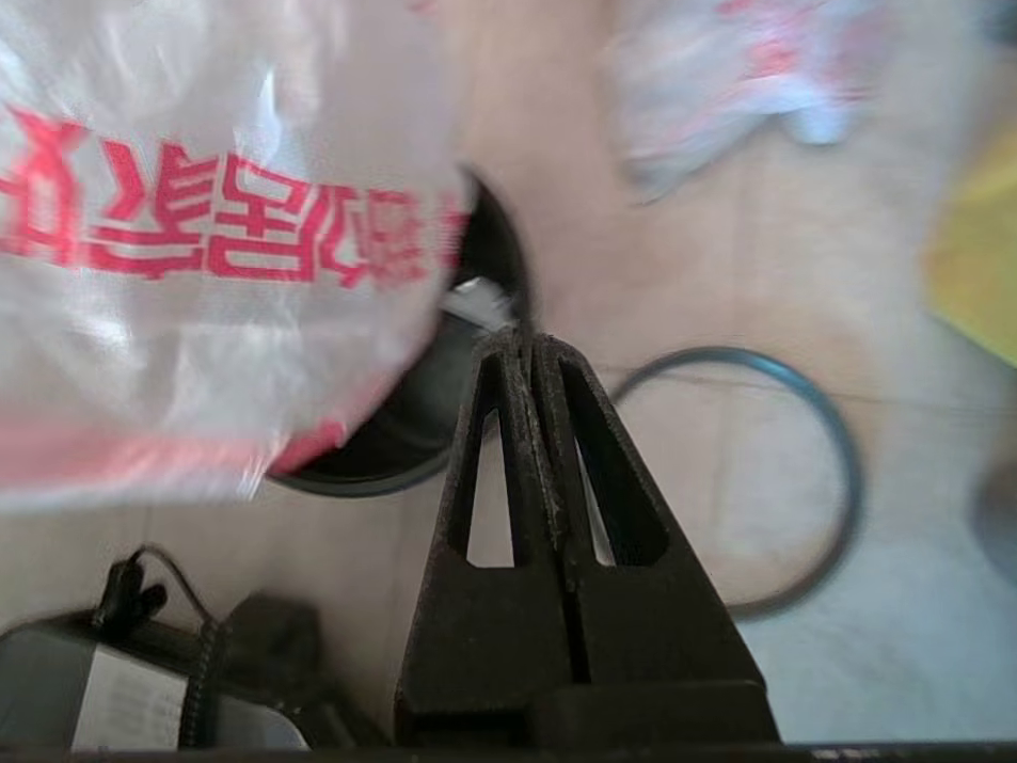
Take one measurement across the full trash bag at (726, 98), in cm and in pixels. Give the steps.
Physical span ~ 22.6 cm
Edge pixels: (613, 98), (865, 98)
Apparent span = 865 - 613 = 252 px
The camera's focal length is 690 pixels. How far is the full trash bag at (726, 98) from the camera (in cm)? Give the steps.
Distance from the camera = focal length * physical span / apparent span = 690 * 22.6 / 252 = 61.9 cm
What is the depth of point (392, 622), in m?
0.703
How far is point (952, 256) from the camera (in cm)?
58.7
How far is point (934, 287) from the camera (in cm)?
60.5
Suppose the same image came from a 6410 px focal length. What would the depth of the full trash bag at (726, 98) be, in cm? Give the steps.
Distance from the camera = focal length * physical span / apparent span = 6410 * 22.6 / 252 = 574.9 cm
